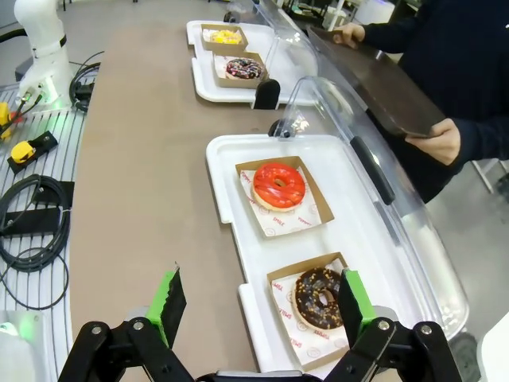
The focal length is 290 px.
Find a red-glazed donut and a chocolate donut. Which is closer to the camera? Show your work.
Red-glazed donut: at (278, 183), depth ≈ 49.5 cm
Chocolate donut: at (316, 282), depth ≈ 38.9 cm
Depths: 38.9 < 49.5
Answer: chocolate donut
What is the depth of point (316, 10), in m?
2.68
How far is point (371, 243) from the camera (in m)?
0.48
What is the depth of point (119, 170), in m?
0.47
